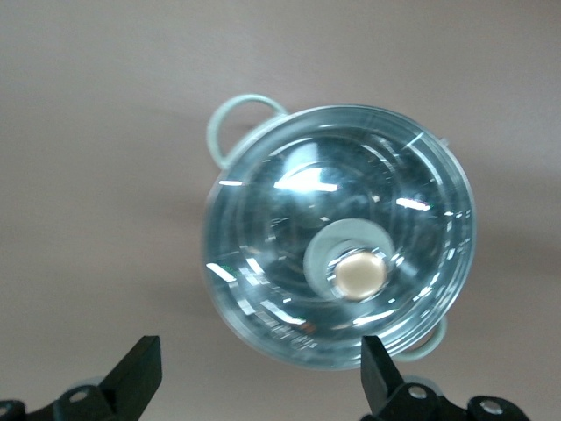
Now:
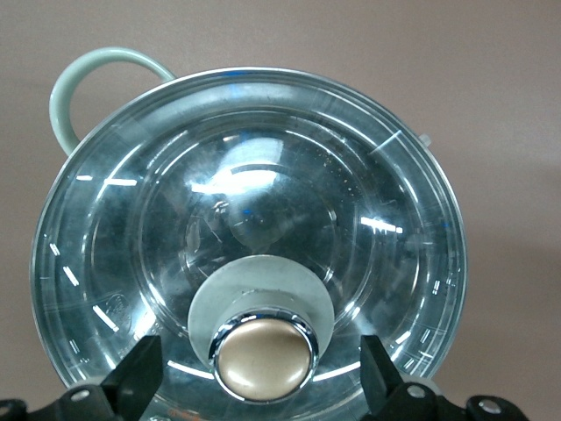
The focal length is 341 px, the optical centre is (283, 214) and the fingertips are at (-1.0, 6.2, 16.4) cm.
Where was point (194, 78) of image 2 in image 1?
[301, 114]
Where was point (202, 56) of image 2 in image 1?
[276, 84]
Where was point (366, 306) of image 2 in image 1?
[406, 259]
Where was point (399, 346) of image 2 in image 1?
[427, 288]
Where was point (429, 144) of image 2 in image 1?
[447, 144]
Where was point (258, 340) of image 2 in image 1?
[357, 263]
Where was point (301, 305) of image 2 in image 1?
[376, 246]
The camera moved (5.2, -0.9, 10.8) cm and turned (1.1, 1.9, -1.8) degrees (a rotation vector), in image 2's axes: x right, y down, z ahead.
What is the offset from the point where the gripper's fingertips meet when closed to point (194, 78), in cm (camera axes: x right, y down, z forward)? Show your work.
In image 1: (301, 114)
Lens distortion: small
Without the rotation = (301, 114) rotated by (-1.1, -1.9, 1.8) degrees = (293, 122)
Shift in x = 293 - 194 = 99 px
Pixels from centre = 293 - 283 = 10 px
Depth = (focal length * move right - pixels from centre * move ahead) / shift = (341 * 5.2 - 10 * 10.8) / 99 = (1773.2 - 108) / 99 = 1665.2 / 99 = 16.8 cm
Right of the camera = (x - centre x) * depth / focal length = (194 - 283) * 16.8 / 341 = -4.4 cm
Down from the camera = (y - centre y) * depth / focal length = (78 - 214) * 16.8 / 341 = -6.7 cm
From the fingertips = (right, down, depth) - fingertips = (-4.4, -6.7, 16.8) - (-1.0, 6.2, 16.4) = (-3.4, -12.9, 0.4) cm
Is that point where the fingertips would close? no
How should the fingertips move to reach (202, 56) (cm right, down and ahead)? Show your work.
In image 1: (276, 84)
Lens distortion: small
Without the rotation = (276, 84) rotated by (-1.1, -1.9, 1.8) degrees = (269, 91)
Shift in x = 269 - 202 = 67 px
Pixels from centre = 269 - 283 = -14 px
Depth = (focal length * move right - pixels from centre * move ahead) / shift = (341 * 5.2 - (-14) * 10.8) / 67 = (1773.2 - (-151.2)) / 67 = 1924.4 / 67 = 28.7 cm
Right of the camera = (x - centre x) * depth / focal length = (202 - 283) * 28.7 / 341 = -6.8 cm
Down from the camera = (y - centre y) * depth / focal length = (56 - 214) * 28.7 / 341 = -13.3 cm
From the fingertips = (right, down, depth) - fingertips = (-6.8, -13.3, 28.7) - (-1.0, 6.2, 16.4) = (-5.8, -19.5, 12.3) cm
Is that point where the fingertips would close? no
